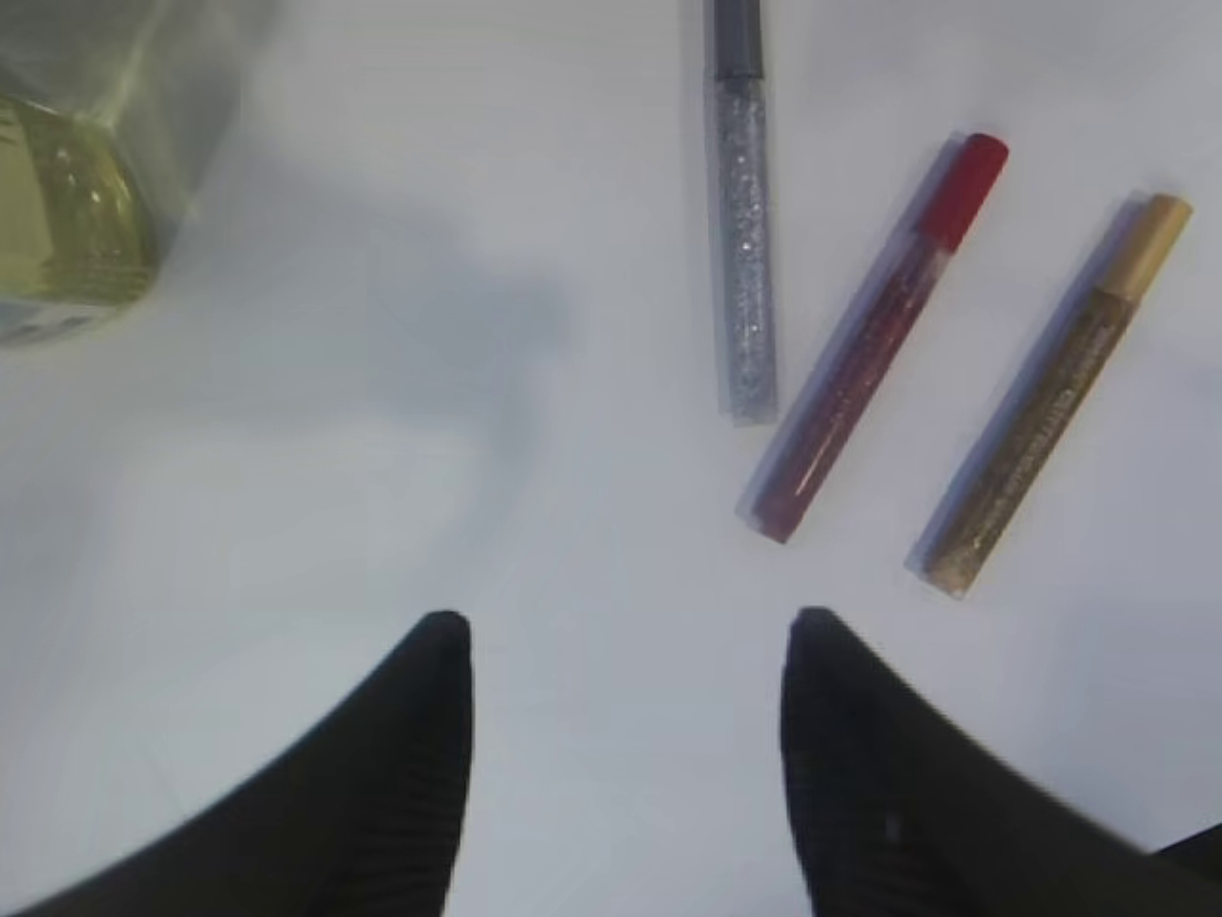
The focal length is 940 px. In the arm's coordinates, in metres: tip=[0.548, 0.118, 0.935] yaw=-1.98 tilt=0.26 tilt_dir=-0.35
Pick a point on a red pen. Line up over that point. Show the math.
Red pen: pixel (816, 440)
Spot straight below the gripper: (631, 472)
Gap right in the image ~ 0.054 m
Gap up in the image ~ 0.011 m
Image right, in the arm's axes = (cos(yaw), sin(yaw)) = (cos(-1.98), sin(-1.98)) = (-0.398, -0.917)
Image up, in the arm's axes = (-sin(yaw), cos(yaw)) = (0.917, -0.398)
Move = gap right * image right + gap up * image up = 0.054 * (-0.398, -0.917) + 0.011 * (0.917, -0.398) = (-0.011, -0.054) m
Target = tip + move = (0.548, 0.118) + (-0.011, -0.054) = (0.537, 0.064) m
Distance to move = sqrt((-0.011)**2 + (-0.054)**2) = 0.055 m
Lined up before moving (within 0.02 m)? 0.055 >= 0.02, so no
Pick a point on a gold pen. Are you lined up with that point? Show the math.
Gold pen: pixel (974, 530)
Spot straight below the gripper: (631, 472)
Gap right in the image ~ 0.101 m
Gap up in the image ~ -0.015 m
Image right, in the arm's axes = (cos(yaw), sin(yaw)) = (cos(-1.98), sin(-1.98)) = (-0.398, -0.917)
Image up, in the arm's axes = (-sin(yaw), cos(yaw)) = (0.917, -0.398)
Move = gap right * image right + gap up * image up = 0.101 * (-0.398, -0.917) + (-0.015) * (0.917, -0.398) = (-0.054, -0.087) m
Target = tip + move = (0.548, 0.118) + (-0.054, -0.087) = (0.494, 0.031) m
Distance to move = sqrt((-0.054)**2 + (-0.087)**2) = 0.102 m
Lined up (within 0.02 m)? 0.102 >= 0.02, so no
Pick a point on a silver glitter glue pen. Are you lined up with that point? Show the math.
Silver glitter glue pen: pixel (749, 363)
Spot straight below the gripper: (631, 472)
Gap right in the image ~ 0.035 m
Gap up in the image ~ 0.033 m
Image right, in the arm's axes = (cos(yaw), sin(yaw)) = (cos(-1.98), sin(-1.98)) = (-0.398, -0.917)
Image up, in the arm's axes = (-sin(yaw), cos(yaw)) = (0.917, -0.398)
Move = gap right * image right + gap up * image up = 0.035 * (-0.398, -0.917) + 0.033 * (0.917, -0.398) = (0.016, -0.045) m
Target = tip + move = (0.548, 0.118) + (0.016, -0.045) = (0.564, 0.073) m
Distance to move = sqrt(0.016**2 + (-0.045)**2) = 0.048 m
Lined up (within 0.02 m)? 0.048 >= 0.02, so no
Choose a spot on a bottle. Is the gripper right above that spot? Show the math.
Bottle: pixel (117, 86)
Spot straight below the gripper: (631, 472)
Gap right in the image ~ -0.151 m
Gap up in the image ~ 0.112 m
Image right, in the arm's axes = (cos(yaw), sin(yaw)) = (cos(-1.98), sin(-1.98)) = (-0.398, -0.917)
Image up, in the arm's axes = (-sin(yaw), cos(yaw)) = (0.917, -0.398)
Move = gap right * image right + gap up * image up = -0.151 * (-0.398, -0.917) + 0.112 * (0.917, -0.398) = (0.163, 0.094) m
Target = tip + move = (0.548, 0.118) + (0.163, 0.094) = (0.711, 0.212) m
Distance to move = sqrt(0.163**2 + 0.094**2) = 0.188 m
Lined up (within 0.02 m)? 0.188 >= 0.02, so no
